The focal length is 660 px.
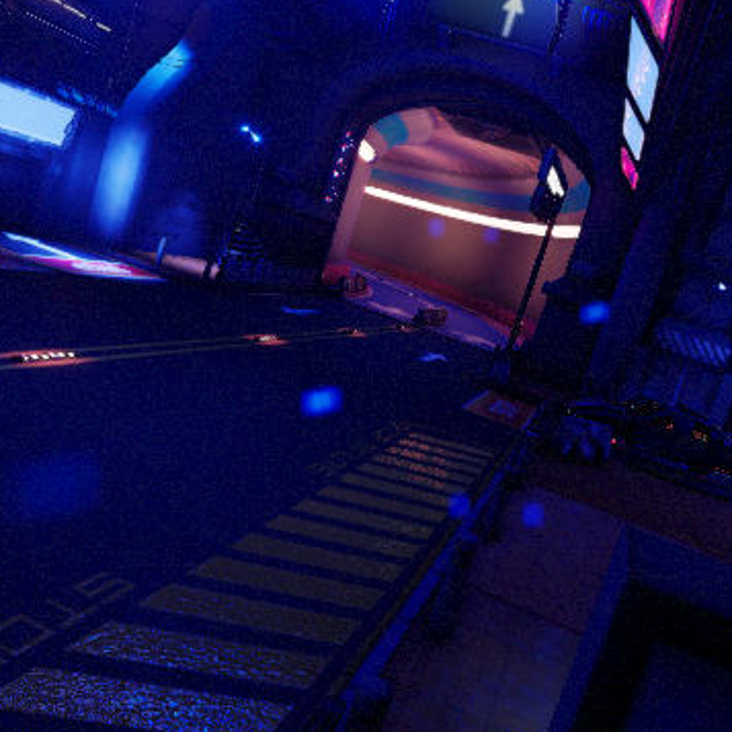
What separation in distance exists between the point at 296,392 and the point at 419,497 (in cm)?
497

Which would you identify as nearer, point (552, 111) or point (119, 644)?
point (119, 644)

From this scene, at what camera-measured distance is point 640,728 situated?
2.04 metres

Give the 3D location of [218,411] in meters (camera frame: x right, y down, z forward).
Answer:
(-2.49, 0.78, 12.19)

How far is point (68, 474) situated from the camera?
8491mm

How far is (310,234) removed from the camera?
104 ft

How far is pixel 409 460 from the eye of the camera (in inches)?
487

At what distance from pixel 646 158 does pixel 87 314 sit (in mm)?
12711

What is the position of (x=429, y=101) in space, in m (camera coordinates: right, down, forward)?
(3.37, -13.50, 33.08)

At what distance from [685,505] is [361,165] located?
3001 centimetres

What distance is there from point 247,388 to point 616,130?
65.6ft

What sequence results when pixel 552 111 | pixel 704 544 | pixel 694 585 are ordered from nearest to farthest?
pixel 694 585
pixel 704 544
pixel 552 111

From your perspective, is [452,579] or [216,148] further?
[216,148]

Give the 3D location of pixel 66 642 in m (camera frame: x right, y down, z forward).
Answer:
(-2.29, 2.18, 5.72)

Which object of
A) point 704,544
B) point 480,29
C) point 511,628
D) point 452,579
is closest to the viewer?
point 452,579

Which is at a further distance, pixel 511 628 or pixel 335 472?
pixel 335 472

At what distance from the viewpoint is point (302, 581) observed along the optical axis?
7.40 m

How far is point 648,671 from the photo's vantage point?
7.15 ft

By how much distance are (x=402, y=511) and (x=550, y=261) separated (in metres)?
40.1

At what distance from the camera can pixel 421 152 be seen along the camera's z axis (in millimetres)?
59354

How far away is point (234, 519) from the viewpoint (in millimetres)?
8402

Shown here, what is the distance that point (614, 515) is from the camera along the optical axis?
38.7 feet

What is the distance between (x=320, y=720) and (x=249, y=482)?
6.36 meters
